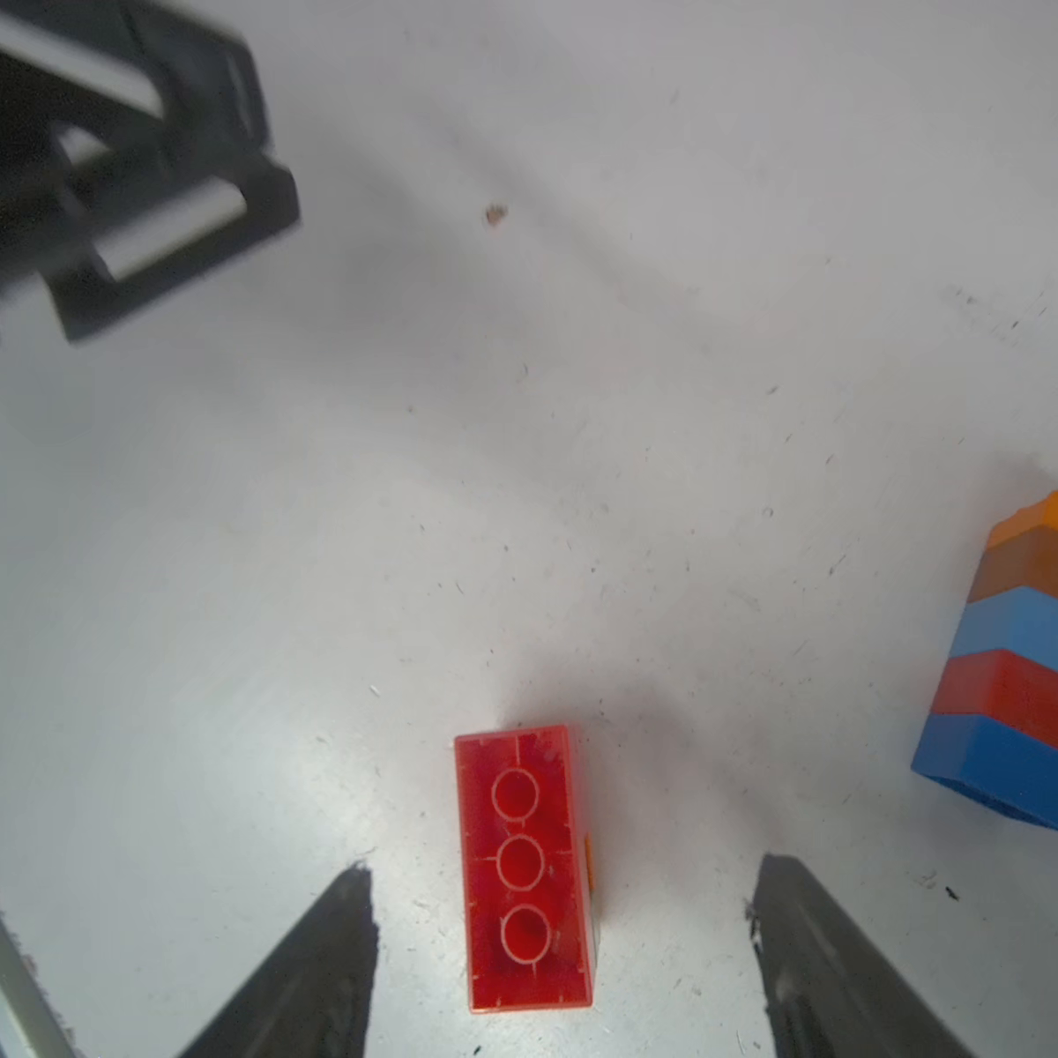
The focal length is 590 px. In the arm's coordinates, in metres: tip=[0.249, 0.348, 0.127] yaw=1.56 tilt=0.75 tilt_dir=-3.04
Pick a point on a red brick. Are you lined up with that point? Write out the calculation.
Red brick: at (525, 870)
Spot straight below the gripper: (573, 833)
Offset right in the picture ≈ -0.012 m
Offset up in the picture ≈ -0.009 m
Picture right, in the arm's axes = (cos(yaw), sin(yaw)) = (cos(1.56), sin(1.56)) = (0.011, 1.000)
Picture up, in the arm's axes = (-sin(yaw), cos(yaw)) = (-1.000, 0.011)
Move = offset right × picture right + offset up × picture up = -0.012 × (0.011, 1.000) + (-0.009) × (-1.000, 0.011) = (0.009, -0.012) m
Target = tip + move = (0.249, 0.348) + (0.009, -0.012) = (0.258, 0.336) m
Distance to move = √(0.009² + (-0.012)²) = 0.015 m
Lined up (within 0.02 m)? 0.015 < 0.02, so yes
